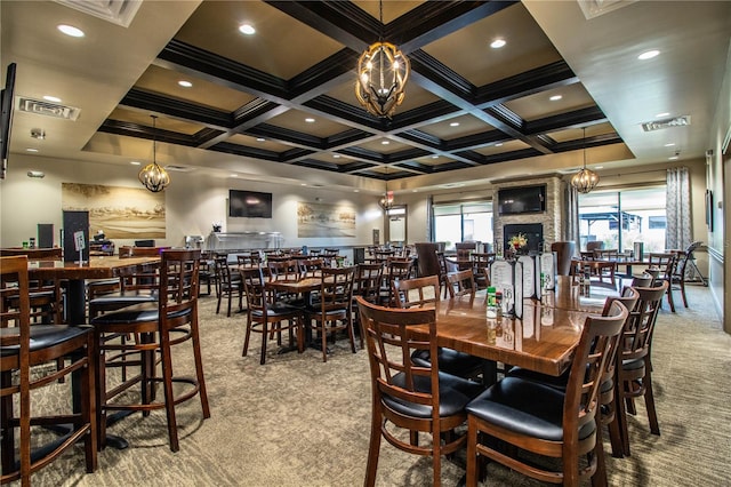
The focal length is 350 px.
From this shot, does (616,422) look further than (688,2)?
No

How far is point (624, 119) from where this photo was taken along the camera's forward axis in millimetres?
5234

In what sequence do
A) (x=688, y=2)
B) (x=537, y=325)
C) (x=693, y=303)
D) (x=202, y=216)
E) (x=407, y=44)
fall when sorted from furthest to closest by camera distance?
(x=202, y=216) > (x=693, y=303) > (x=407, y=44) > (x=688, y=2) > (x=537, y=325)

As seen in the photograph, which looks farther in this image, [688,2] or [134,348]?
[688,2]

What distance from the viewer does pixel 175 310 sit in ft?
7.13

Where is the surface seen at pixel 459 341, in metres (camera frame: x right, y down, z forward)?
(0.40, 0.42, 1.48)

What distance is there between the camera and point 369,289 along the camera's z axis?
4.20 m

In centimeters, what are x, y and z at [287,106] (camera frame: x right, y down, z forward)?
(-118, -206, 520)

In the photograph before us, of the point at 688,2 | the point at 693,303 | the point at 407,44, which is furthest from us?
the point at 693,303

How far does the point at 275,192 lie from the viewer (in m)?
10.5

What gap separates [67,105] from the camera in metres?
4.34

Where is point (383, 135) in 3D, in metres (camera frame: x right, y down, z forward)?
(0.35, -2.13, 6.82)

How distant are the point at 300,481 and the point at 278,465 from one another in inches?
7.8

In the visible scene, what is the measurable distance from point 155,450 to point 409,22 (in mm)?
4003

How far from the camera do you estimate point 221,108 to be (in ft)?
19.5

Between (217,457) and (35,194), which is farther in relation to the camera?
(35,194)

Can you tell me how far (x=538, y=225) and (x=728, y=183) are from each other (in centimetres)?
529

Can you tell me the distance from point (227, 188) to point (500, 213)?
792cm

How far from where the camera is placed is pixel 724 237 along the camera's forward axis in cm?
452

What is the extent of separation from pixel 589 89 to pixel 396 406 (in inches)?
179

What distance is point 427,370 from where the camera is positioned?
4.57 feet

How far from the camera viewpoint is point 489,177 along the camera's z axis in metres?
9.93

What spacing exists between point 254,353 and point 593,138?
27.9 ft
